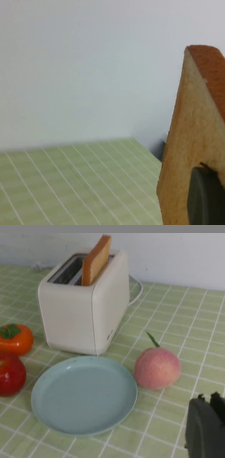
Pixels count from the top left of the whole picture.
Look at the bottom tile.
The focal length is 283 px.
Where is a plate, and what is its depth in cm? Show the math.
Position in the image: (83, 395)
Edges: (30, 397), (137, 393)
Size in the image = √((137 - 30)² + (397 - 393)²) = 107 px
Actual size ≈ 19.0 cm
Depth = focal length × actual size / size in the image = 283 × 19.0 / 107 = 50.3 cm
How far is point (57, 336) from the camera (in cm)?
55.9
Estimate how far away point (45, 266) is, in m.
0.973
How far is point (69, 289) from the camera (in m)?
0.500
